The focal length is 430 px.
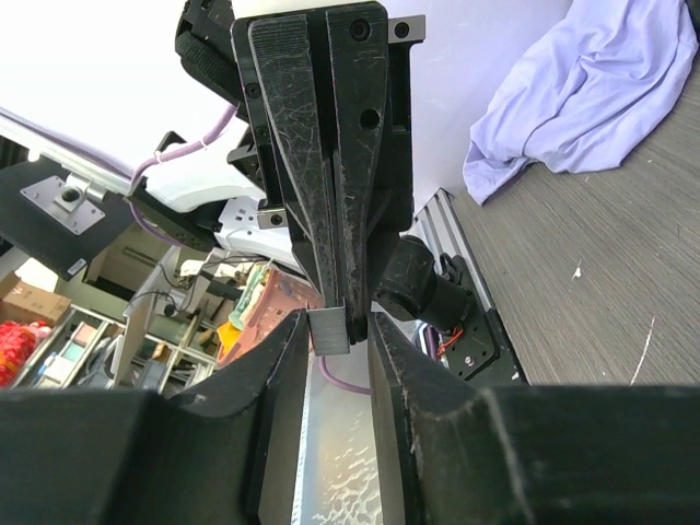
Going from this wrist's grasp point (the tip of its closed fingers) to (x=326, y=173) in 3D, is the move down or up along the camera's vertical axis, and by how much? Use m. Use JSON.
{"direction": "up", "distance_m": 0.053}

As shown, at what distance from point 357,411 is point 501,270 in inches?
12.79

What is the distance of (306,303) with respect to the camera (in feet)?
3.144

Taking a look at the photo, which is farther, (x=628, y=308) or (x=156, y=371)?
(x=156, y=371)

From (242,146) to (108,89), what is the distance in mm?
512

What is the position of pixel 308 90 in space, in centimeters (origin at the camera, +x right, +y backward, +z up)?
(-1.3, -16.3, 6.8)

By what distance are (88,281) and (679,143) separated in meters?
4.764

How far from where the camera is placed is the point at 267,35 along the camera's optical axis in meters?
0.159

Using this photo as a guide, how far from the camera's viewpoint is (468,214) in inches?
26.54

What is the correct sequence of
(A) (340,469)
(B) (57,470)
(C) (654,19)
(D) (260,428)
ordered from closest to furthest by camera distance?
(B) (57,470), (D) (260,428), (C) (654,19), (A) (340,469)

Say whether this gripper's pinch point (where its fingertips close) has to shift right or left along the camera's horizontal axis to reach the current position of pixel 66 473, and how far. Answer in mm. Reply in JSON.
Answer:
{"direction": "left", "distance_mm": 17}

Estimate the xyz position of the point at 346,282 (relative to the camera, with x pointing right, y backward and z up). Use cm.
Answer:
(0.1, -15.0, -0.5)

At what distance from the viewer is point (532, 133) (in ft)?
1.779

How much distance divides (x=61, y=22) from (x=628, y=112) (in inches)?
30.51

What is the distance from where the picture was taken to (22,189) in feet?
2.483

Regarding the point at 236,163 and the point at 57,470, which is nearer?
the point at 57,470

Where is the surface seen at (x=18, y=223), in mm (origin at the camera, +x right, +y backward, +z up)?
(-548, -713, 74)

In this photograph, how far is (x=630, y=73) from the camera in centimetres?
45.3

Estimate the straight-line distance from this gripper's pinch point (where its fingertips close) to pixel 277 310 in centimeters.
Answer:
79.8

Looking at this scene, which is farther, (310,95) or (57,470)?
(310,95)

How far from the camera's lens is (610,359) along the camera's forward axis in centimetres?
36.0

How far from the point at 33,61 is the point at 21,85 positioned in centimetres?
5.2

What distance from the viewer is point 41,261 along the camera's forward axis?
70.0 cm

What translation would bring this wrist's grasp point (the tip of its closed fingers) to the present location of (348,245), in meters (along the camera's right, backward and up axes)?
(0.004, -0.003, 0.026)

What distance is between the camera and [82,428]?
0.105 ft

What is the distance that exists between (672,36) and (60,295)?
456.5 centimetres

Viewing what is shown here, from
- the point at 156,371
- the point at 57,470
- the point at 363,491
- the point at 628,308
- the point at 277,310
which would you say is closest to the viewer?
the point at 57,470
